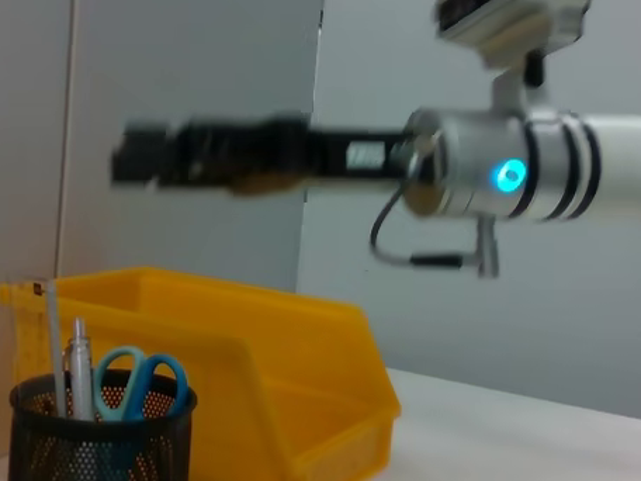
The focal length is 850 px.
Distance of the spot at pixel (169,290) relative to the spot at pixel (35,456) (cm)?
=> Approximately 27.4 cm.
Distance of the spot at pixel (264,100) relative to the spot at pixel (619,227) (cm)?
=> Approximately 38.9 cm.
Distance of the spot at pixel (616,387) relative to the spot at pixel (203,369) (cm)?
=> Approximately 59.9 cm.
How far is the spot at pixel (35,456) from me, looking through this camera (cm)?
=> Looks like 35.3 cm.
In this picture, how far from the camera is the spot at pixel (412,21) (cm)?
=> 92.8 cm from the camera.
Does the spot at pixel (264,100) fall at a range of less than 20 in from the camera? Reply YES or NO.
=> NO
